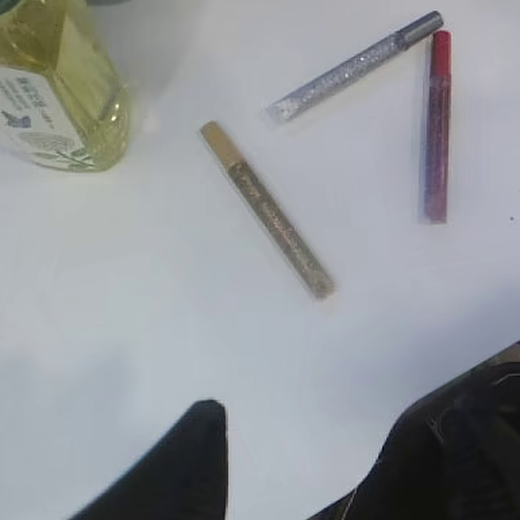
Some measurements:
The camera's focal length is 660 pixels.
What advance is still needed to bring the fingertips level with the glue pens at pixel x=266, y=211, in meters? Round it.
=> Around 0.29 m forward.
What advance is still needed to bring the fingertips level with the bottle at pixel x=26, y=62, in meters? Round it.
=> Around 0.20 m forward.
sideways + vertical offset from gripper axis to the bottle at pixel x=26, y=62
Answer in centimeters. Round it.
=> The in-plane displacement from the gripper axis to the bottle at pixel x=26, y=62 amounts to 13 cm to the left and 5 cm up.
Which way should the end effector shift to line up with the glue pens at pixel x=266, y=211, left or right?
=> Going by the photo, left.
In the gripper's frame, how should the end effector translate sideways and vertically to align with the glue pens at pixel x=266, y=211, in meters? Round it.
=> Go 0.04 m to the left and 0.04 m down.
